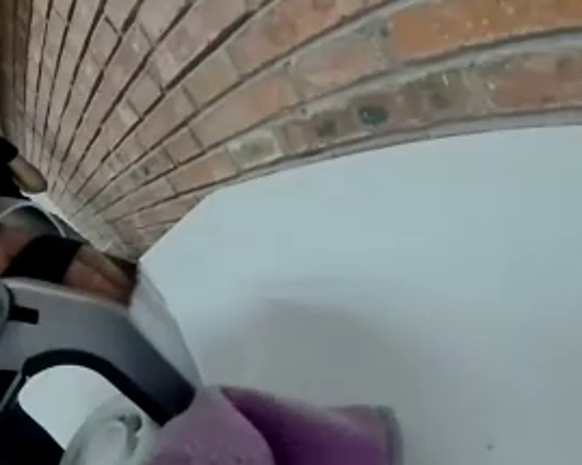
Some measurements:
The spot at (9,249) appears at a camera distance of 3.7 in.
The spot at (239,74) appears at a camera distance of 16.7 in.
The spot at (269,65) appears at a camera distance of 15.4 in.
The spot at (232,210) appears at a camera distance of 18.0 in.
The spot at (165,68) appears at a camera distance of 19.1 in.
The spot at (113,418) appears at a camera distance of 4.7 in.
